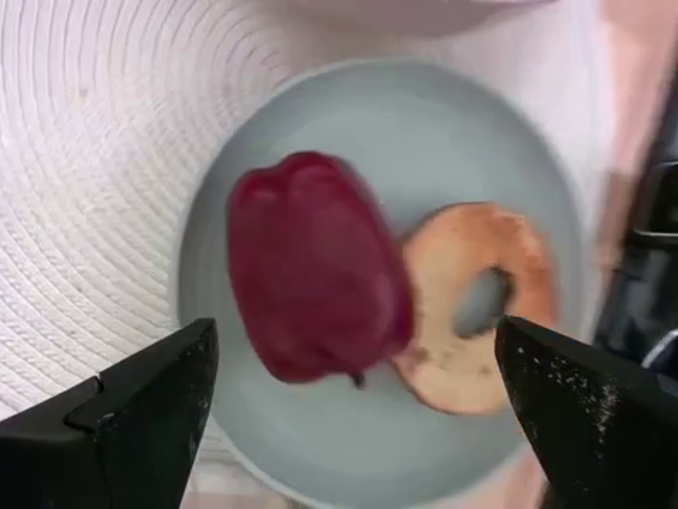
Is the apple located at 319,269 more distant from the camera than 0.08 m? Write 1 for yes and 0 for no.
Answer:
1
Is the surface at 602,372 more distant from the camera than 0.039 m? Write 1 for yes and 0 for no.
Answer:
1
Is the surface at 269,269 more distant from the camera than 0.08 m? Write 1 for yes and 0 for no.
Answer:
1
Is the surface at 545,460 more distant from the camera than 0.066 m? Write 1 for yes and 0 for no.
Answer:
1
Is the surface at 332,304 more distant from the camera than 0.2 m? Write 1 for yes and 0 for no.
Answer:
0
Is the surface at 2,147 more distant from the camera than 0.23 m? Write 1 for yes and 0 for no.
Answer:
0
